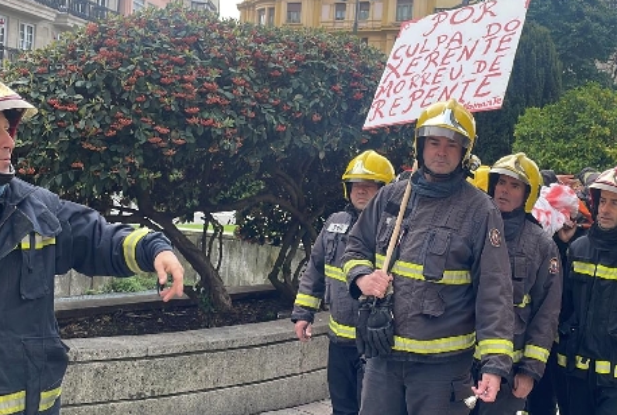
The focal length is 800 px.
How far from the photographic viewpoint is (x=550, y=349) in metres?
4.45

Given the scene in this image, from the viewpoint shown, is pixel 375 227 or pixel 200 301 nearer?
pixel 375 227

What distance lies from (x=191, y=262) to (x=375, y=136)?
6.54 ft

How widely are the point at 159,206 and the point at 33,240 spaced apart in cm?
384

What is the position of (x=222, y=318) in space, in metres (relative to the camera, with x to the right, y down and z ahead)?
(-0.75, 0.98, 7.06)

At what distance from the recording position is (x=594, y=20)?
35.2 m

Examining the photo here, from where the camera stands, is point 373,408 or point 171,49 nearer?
point 373,408

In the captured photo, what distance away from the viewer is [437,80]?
534cm

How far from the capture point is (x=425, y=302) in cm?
365

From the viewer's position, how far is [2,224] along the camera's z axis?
9.01ft

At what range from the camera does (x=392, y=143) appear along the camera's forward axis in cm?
749

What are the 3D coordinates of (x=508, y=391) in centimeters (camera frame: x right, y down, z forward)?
(108, 99, 431)

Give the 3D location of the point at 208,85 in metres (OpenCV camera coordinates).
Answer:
(-0.74, -0.90, 5.85)

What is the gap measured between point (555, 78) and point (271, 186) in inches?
779

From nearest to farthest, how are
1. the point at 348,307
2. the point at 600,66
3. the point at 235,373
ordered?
the point at 348,307
the point at 235,373
the point at 600,66

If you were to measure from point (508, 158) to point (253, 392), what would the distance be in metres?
2.59

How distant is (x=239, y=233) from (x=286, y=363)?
295 centimetres

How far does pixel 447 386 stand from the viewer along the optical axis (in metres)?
3.65

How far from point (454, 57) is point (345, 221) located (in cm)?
136

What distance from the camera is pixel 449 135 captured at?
3.77 m

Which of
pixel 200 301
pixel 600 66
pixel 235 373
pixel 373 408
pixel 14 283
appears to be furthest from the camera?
pixel 600 66

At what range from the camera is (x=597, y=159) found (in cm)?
2437

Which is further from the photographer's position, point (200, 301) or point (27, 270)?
point (200, 301)
